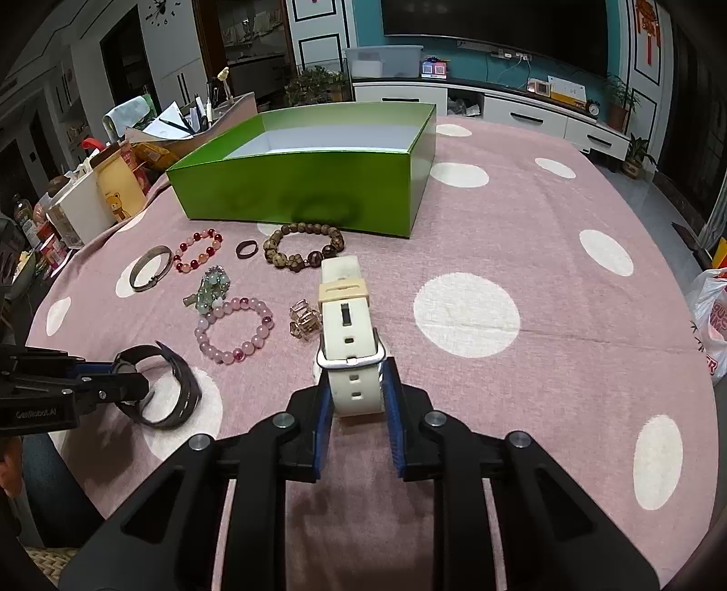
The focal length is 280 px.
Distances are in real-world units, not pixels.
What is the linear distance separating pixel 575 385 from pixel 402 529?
0.128 m

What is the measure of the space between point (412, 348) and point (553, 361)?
92 millimetres

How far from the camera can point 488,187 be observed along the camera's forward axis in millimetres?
273

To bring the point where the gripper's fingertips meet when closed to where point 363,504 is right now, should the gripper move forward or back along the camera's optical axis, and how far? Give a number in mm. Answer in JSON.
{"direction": "back", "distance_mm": 24}

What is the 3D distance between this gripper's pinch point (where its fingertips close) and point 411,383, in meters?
0.034

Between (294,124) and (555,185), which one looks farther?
(294,124)

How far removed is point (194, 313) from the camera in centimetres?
19.5

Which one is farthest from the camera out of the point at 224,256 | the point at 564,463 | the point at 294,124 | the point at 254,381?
the point at 294,124

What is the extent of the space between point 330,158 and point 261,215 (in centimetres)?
10.3

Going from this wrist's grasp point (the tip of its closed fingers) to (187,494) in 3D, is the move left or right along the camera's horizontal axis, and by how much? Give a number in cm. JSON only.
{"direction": "left", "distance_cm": 4.2}

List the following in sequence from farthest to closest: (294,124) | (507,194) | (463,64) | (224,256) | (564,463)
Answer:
(463,64), (294,124), (507,194), (224,256), (564,463)

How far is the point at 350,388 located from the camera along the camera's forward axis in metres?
0.105

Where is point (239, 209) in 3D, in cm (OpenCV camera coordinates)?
(-12.2, -8.7, 25.7)

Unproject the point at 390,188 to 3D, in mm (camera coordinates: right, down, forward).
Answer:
(22, -77, 193)

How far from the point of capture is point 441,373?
0.484ft

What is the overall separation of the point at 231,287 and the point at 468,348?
7.09 inches

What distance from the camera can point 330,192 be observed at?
0.211m

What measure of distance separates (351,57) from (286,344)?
1895mm

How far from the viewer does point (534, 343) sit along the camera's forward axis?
0.151m

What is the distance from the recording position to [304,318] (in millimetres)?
163

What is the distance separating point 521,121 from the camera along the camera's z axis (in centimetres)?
132.1

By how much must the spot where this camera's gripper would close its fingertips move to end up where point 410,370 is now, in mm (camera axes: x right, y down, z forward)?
(28, 6, 22)

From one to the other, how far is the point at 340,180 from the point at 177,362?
0.177 m

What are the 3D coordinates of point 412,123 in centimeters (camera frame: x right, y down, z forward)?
(7.0, -22.8, 31.8)

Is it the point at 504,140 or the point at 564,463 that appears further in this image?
the point at 504,140

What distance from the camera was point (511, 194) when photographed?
26.4cm

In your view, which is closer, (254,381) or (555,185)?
(254,381)
